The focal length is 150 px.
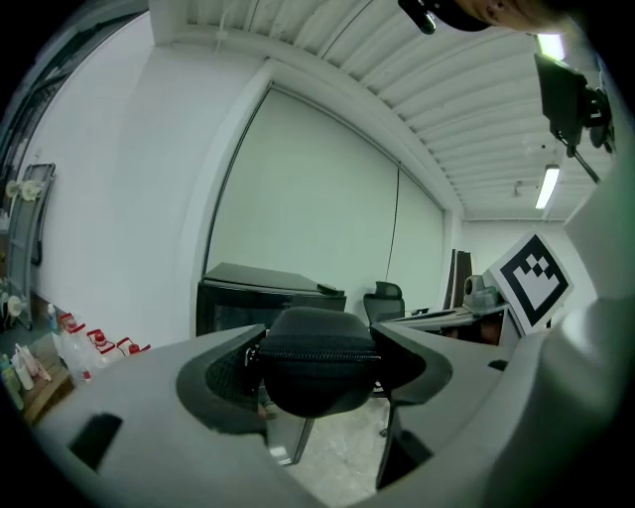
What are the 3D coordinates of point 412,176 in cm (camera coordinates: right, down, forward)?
(141.5, -116.0, 189.4)

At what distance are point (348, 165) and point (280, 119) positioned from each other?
2.457ft

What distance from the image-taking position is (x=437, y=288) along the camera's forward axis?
2.468m

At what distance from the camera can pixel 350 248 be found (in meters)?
1.352

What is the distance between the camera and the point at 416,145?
61.37 inches

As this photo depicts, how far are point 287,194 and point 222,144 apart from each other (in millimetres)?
544

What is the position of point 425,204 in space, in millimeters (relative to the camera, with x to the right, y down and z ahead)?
(1769, -798, 2110)

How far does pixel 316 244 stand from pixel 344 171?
770mm

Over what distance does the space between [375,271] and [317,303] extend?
129.7 cm

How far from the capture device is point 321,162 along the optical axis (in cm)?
118.8

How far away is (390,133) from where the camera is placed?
1370 millimetres

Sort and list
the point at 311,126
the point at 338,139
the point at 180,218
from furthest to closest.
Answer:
the point at 338,139 → the point at 311,126 → the point at 180,218

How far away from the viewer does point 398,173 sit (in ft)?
5.693

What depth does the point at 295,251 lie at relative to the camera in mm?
1106

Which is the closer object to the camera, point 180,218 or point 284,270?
point 180,218

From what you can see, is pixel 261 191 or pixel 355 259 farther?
pixel 355 259

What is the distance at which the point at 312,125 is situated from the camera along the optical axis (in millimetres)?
1128

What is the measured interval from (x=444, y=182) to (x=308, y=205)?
103.41 inches

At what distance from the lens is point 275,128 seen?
3.208 feet

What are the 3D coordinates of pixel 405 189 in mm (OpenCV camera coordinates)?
(1207, -889, 1815)

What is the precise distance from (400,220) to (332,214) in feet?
3.418

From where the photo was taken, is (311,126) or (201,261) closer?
(201,261)

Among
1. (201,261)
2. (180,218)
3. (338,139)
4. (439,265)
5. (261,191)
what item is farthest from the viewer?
(439,265)
